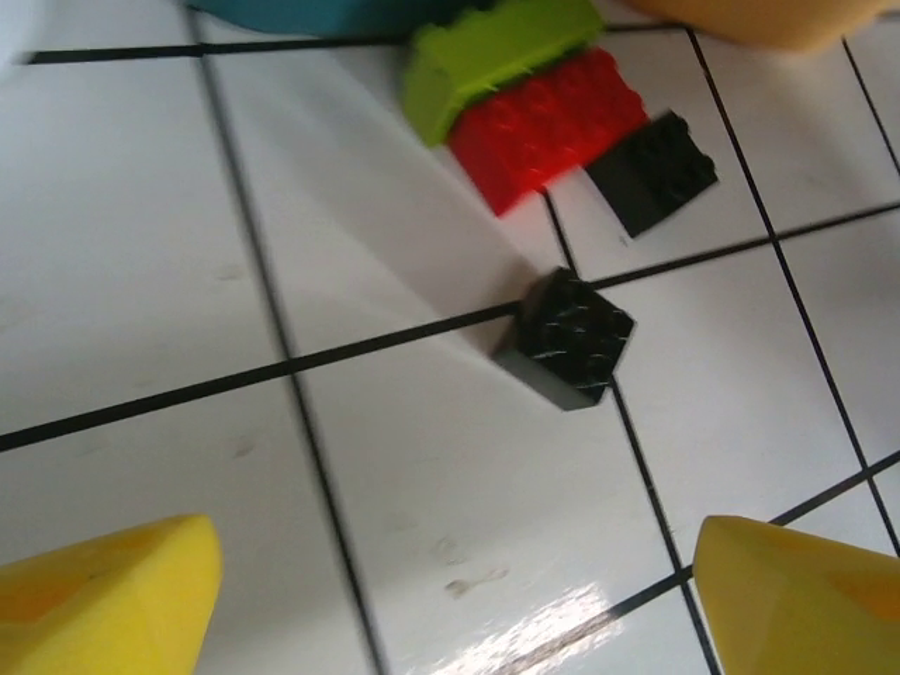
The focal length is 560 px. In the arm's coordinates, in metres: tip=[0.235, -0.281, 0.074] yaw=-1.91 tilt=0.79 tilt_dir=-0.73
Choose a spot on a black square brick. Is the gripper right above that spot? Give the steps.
Black square brick: pixel (567, 338)
Where the gripper would land: (370, 520)
Gap right in the image ~ 0.051 m
Gap up in the image ~ 0.051 m
Image right, in the arm's axes = (cos(yaw), sin(yaw)) = (cos(-1.91), sin(-1.91)) = (-0.333, -0.943)
Image up, in the arm's axes = (-sin(yaw), cos(yaw)) = (0.943, -0.333)
Move = gap right * image right + gap up * image up = 0.051 * (-0.333, -0.943) + 0.051 * (0.943, -0.333) = (0.031, -0.065) m
Target = tip + move = (0.235, -0.281) + (0.031, -0.065) = (0.266, -0.346) m
Distance to move = sqrt(0.031**2 + (-0.065)**2) = 0.072 m
Lined up (within 0.02 m)? 0.072 >= 0.02, so no
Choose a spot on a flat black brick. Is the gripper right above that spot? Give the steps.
Flat black brick: pixel (651, 172)
Where the gripper would land: (370, 520)
Gap right in the image ~ 0.087 m
Gap up in the image ~ 0.111 m
Image right, in the arm's axes = (cos(yaw), sin(yaw)) = (cos(-1.91), sin(-1.91)) = (-0.333, -0.943)
Image up, in the arm's axes = (-sin(yaw), cos(yaw)) = (0.943, -0.333)
Move = gap right * image right + gap up * image up = 0.087 * (-0.333, -0.943) + 0.111 * (0.943, -0.333) = (0.076, -0.119) m
Target = tip + move = (0.235, -0.281) + (0.076, -0.119) = (0.311, -0.400) m
Distance to move = sqrt(0.076**2 + (-0.119)**2) = 0.141 m
Lined up (within 0.02 m)? 0.141 >= 0.02, so no
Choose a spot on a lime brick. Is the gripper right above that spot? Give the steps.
Lime brick: pixel (499, 63)
Where the gripper would land: (370, 520)
Gap right in the image ~ 0.027 m
Gap up in the image ~ 0.129 m
Image right, in the arm's axes = (cos(yaw), sin(yaw)) = (cos(-1.91), sin(-1.91)) = (-0.333, -0.943)
Image up, in the arm's axes = (-sin(yaw), cos(yaw)) = (0.943, -0.333)
Move = gap right * image right + gap up * image up = 0.027 * (-0.333, -0.943) + 0.129 * (0.943, -0.333) = (0.113, -0.068) m
Target = tip + move = (0.235, -0.281) + (0.113, -0.068) = (0.348, -0.349) m
Distance to move = sqrt(0.113**2 + (-0.068)**2) = 0.132 m
Lined up (within 0.02 m)? 0.132 >= 0.02, so no
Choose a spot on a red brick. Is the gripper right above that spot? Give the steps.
Red brick: pixel (549, 128)
Where the gripper would land: (370, 520)
Gap right in the image ~ 0.048 m
Gap up in the image ~ 0.119 m
Image right, in the arm's axes = (cos(yaw), sin(yaw)) = (cos(-1.91), sin(-1.91)) = (-0.333, -0.943)
Image up, in the arm's axes = (-sin(yaw), cos(yaw)) = (0.943, -0.333)
Move = gap right * image right + gap up * image up = 0.048 * (-0.333, -0.943) + 0.119 * (0.943, -0.333) = (0.096, -0.085) m
Target = tip + move = (0.235, -0.281) + (0.096, -0.085) = (0.331, -0.366) m
Distance to move = sqrt(0.096**2 + (-0.085)**2) = 0.128 m
Lined up (within 0.02 m)? 0.128 >= 0.02, so no
